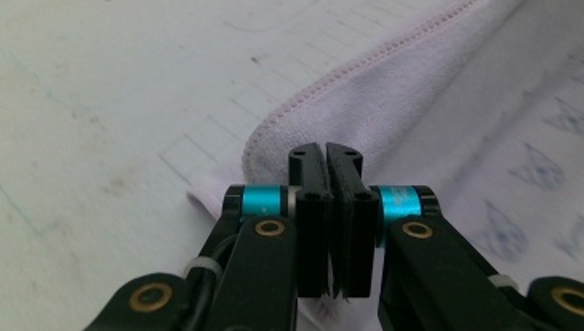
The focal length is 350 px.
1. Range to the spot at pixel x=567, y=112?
About 22.8 cm from the camera.
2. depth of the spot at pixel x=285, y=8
Depth: 28.9 cm.
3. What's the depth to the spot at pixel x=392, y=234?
About 7.1 cm from the camera.
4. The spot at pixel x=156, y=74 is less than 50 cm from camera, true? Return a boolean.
true
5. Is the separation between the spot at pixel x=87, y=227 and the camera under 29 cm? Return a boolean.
true
